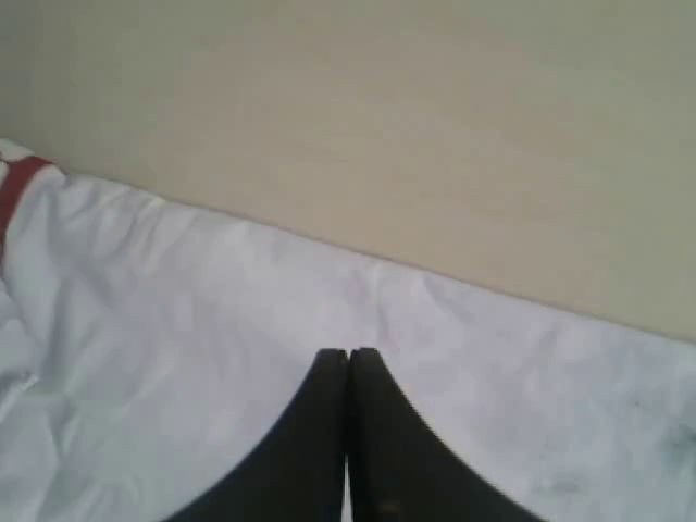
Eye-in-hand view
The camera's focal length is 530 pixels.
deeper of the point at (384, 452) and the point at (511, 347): The point at (511, 347)
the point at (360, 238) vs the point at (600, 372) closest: The point at (600, 372)
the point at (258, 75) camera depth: 0.332 m
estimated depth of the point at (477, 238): 0.279 m
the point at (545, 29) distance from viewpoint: 0.297 m
